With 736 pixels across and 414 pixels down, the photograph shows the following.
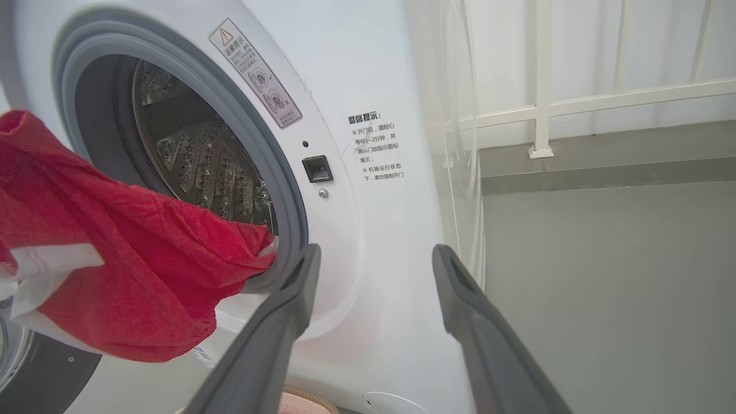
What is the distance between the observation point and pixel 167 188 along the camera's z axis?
1.479 ft

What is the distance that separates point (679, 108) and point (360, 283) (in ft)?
3.796

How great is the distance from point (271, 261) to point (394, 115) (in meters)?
0.237

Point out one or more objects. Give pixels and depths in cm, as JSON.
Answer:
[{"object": "warning label", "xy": [256, 75], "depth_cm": 20.7}]

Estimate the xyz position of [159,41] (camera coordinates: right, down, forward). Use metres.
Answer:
(-0.165, -0.134, 0.214)

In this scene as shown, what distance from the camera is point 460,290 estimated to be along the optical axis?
76 millimetres

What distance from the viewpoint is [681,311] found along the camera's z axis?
0.485m

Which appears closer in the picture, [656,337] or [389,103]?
[389,103]

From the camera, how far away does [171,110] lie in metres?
0.490

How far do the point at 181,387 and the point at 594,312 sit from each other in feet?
3.017

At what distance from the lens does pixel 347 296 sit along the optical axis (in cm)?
29.4

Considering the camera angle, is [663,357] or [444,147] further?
[663,357]

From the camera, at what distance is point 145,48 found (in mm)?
220

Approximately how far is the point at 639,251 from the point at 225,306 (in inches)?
34.11

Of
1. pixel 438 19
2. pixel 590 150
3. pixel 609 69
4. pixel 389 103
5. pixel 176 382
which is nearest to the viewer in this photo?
pixel 389 103

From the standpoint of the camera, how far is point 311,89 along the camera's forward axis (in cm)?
17.9

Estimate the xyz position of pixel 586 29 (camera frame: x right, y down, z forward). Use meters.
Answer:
(0.589, -0.487, 0.724)

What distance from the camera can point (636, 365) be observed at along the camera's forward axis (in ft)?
1.428
